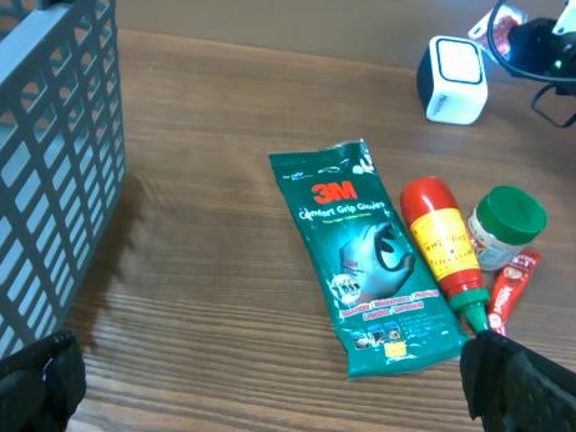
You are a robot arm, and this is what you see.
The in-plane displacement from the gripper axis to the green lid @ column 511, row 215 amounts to 9.6 inches to the right and 4.8 inches down.
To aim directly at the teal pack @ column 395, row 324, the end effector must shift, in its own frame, down.
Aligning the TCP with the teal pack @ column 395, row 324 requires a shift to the right.
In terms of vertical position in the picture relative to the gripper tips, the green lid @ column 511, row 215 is further up.
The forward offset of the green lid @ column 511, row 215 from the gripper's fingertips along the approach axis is 12.1 inches.
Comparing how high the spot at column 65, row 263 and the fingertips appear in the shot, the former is higher.
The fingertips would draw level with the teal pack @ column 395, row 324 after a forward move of 9.2 inches.
